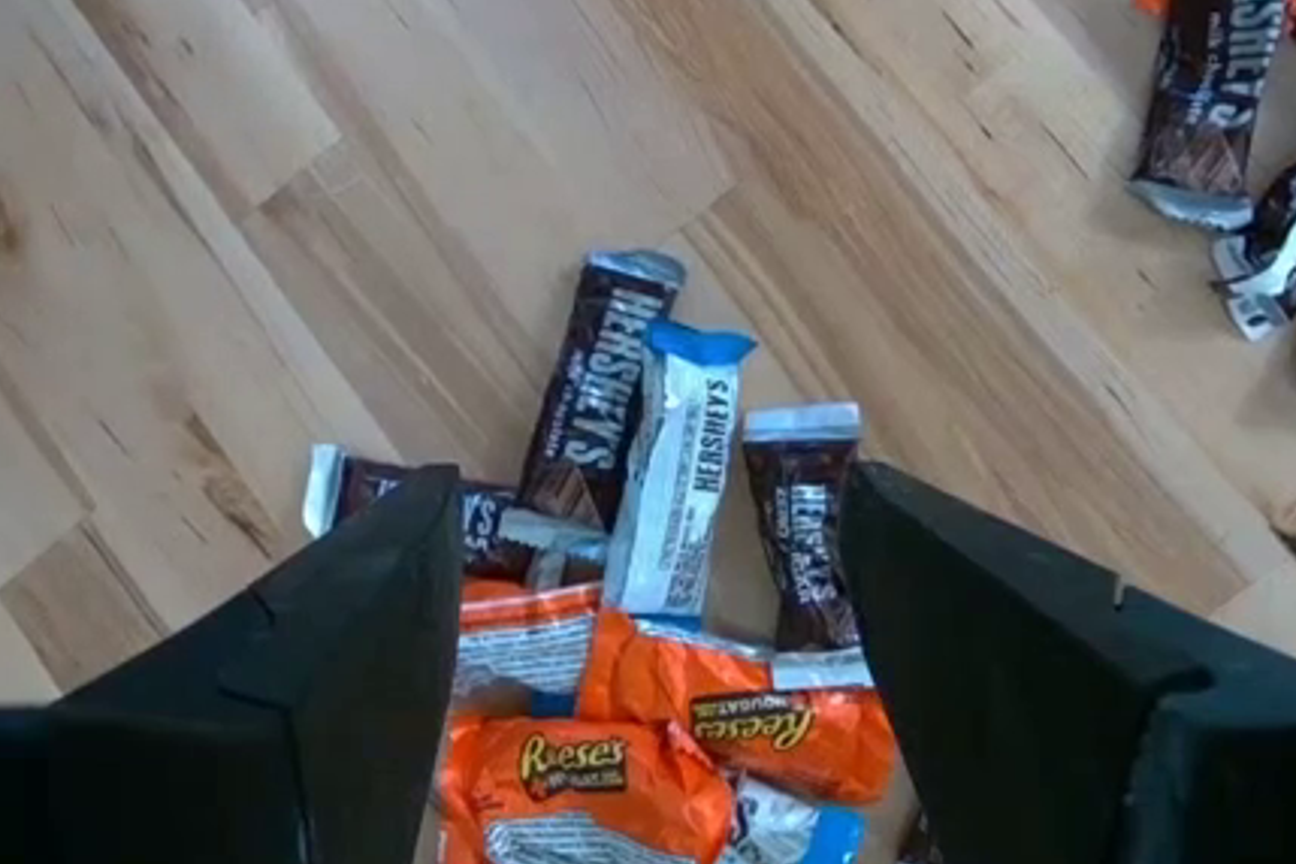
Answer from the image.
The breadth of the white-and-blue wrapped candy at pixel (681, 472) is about 2.5 cm.
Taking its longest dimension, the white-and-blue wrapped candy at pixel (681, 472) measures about 8.0 cm.
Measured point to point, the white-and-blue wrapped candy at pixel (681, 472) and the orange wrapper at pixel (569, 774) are 8.3 cm apart.
